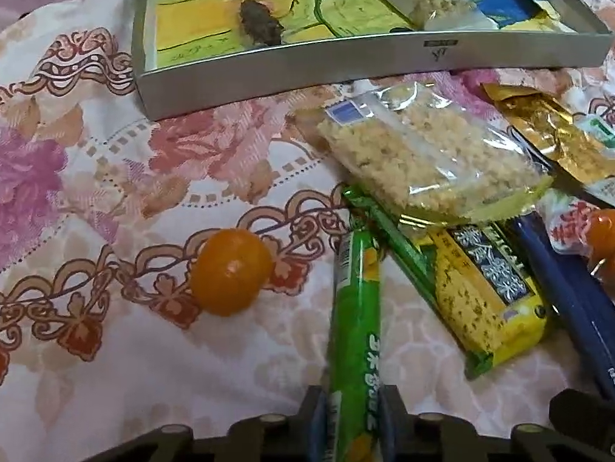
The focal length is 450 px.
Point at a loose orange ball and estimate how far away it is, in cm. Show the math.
Pixel: (232, 271)
Edge pixels: (204, 310), (255, 234)
Apparent size = sqrt((255 - 204)^2 + (310 - 234)^2) = 92 px
Real size ≈ 3.6 cm
Depth = focal length * real size / apparent size = 450 * 3.6 / 92 = 17.6 cm
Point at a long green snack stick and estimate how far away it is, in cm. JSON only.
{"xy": [356, 332], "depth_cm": 16.7}
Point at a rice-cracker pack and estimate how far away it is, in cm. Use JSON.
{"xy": [426, 162], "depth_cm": 19.7}
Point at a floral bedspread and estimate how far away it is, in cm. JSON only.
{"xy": [44, 234], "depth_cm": 17.9}
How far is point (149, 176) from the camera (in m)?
0.218
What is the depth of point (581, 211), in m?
0.197
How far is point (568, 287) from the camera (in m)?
0.174
